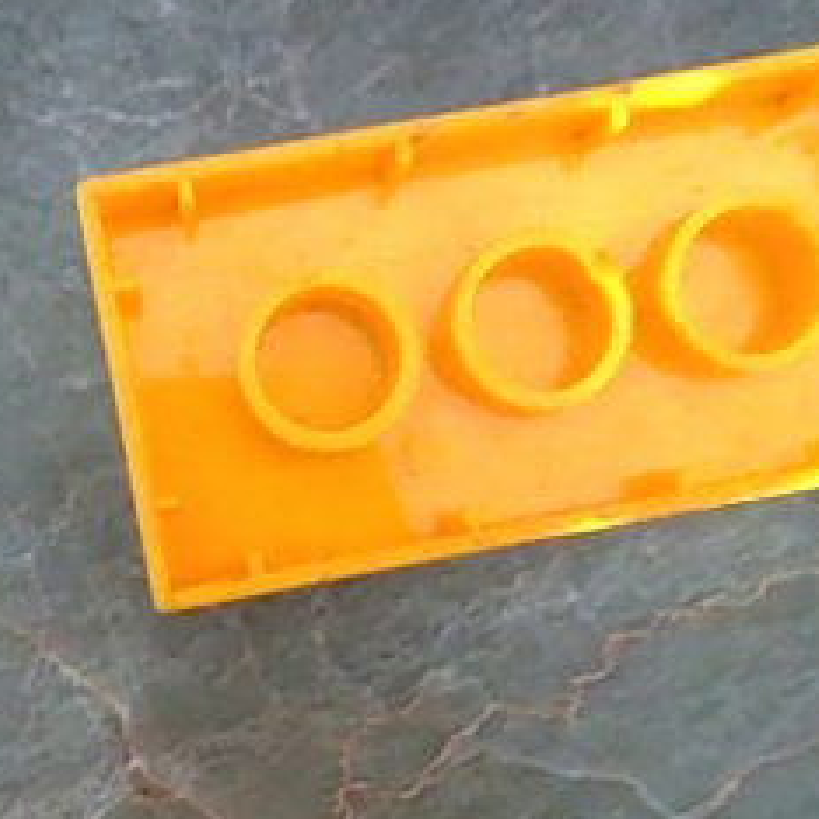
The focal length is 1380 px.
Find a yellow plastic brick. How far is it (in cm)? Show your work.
Position in the image: (680, 292)
Edges: (504, 106), (582, 529)
Apparent span = sqrt((582 - 504)^2 + (529 - 106)^2) = 430 px
Actual span ≈ 3.1 cm
Distance = focal length * actual span / apparent span = 1380 * 3.1 / 430 = 9.9 cm
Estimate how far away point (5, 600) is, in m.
0.113
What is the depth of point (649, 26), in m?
0.113
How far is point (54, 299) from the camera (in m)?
0.113
